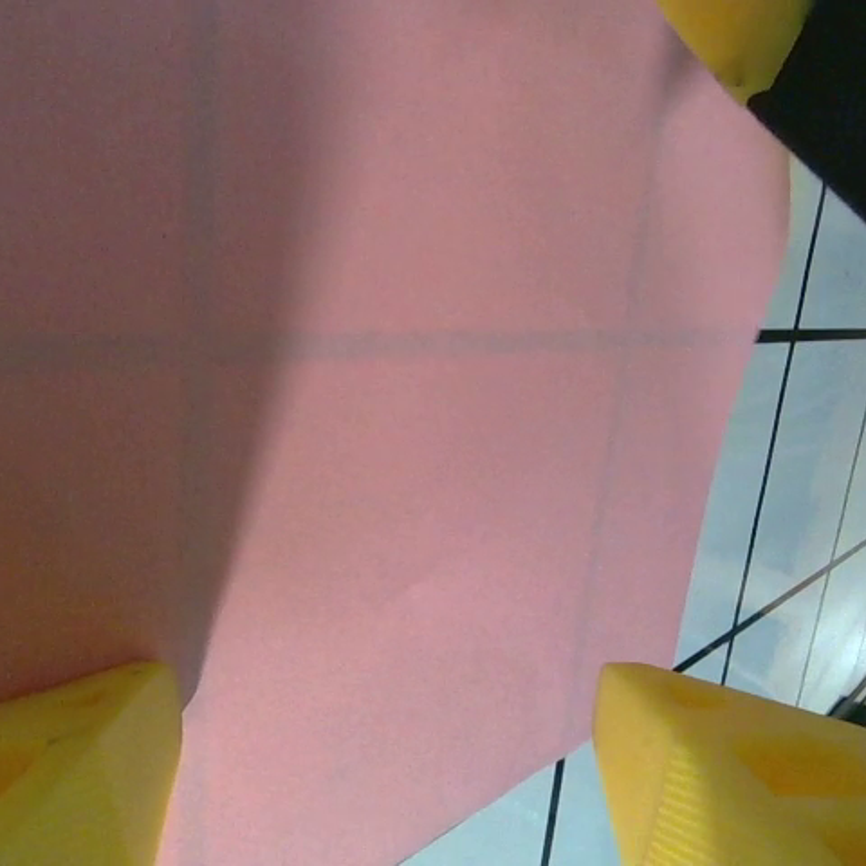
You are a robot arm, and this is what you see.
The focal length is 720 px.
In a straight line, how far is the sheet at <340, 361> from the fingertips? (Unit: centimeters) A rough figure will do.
5

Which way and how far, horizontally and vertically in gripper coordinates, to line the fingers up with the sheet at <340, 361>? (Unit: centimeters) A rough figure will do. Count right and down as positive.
[-1, -4]

